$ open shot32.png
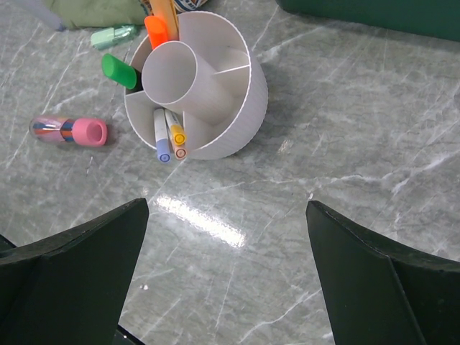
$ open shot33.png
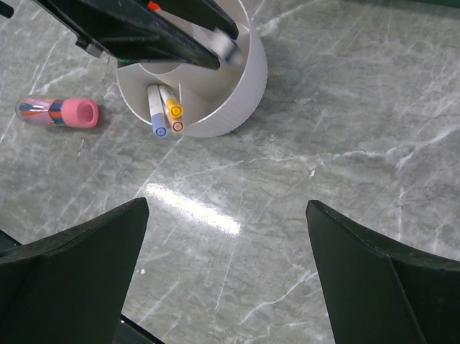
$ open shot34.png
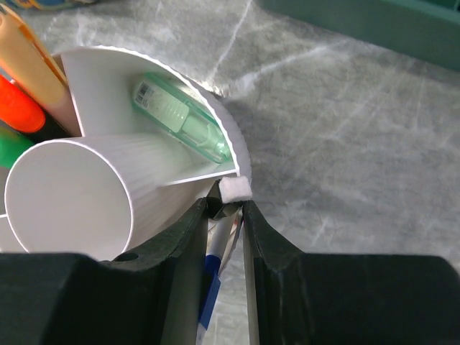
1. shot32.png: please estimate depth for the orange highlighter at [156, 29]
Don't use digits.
eleven inches
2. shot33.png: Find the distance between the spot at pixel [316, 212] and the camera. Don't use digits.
five inches
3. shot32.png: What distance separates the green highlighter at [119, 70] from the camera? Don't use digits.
eleven inches
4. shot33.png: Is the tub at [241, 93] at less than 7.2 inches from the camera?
no
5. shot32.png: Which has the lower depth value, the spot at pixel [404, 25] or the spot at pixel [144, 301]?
the spot at pixel [404, 25]
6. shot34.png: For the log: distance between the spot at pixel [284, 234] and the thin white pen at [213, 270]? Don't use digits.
five inches
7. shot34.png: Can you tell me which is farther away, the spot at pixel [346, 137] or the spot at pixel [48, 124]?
the spot at pixel [346, 137]
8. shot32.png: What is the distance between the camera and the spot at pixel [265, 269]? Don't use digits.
thirteen inches
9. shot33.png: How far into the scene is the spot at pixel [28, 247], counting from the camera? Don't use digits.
three inches
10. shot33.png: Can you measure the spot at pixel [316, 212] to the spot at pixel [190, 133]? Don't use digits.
eight inches
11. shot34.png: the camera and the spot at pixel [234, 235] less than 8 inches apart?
yes
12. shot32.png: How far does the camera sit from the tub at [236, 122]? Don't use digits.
eleven inches
